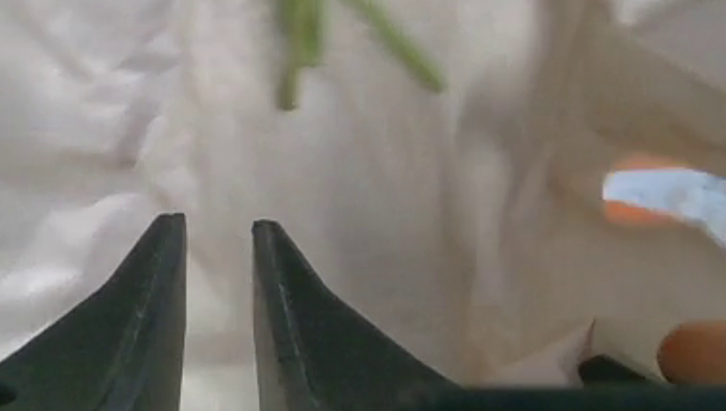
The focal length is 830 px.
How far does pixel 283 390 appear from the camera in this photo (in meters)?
0.075

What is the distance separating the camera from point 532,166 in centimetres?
36.4

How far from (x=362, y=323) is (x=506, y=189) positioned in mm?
274

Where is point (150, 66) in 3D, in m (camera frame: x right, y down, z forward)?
(-0.060, -0.040, 0.227)

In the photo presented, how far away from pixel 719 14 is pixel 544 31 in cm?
5.9

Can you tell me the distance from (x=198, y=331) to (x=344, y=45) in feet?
0.351

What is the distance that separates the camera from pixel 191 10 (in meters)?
0.232

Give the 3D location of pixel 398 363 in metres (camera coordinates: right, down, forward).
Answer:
(0.003, 0.015, 0.085)

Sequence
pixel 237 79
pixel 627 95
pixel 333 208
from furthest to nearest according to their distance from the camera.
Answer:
pixel 627 95 > pixel 333 208 > pixel 237 79

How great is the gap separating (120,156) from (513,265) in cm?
20.1

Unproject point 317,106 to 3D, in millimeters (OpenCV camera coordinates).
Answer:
(-16, -34, 280)

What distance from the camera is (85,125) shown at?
0.218 metres

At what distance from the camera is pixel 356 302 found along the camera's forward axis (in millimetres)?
322

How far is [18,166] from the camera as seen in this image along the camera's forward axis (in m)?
0.207

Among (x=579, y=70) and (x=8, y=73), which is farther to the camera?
(x=579, y=70)

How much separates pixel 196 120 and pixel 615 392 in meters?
0.219

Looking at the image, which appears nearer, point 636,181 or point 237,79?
point 237,79

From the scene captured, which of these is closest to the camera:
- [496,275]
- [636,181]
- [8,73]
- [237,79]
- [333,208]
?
[8,73]

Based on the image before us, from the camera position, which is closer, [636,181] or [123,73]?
[123,73]

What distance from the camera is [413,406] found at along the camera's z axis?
39 millimetres

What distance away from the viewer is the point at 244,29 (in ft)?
0.810

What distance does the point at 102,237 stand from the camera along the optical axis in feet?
0.751

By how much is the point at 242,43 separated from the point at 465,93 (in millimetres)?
108
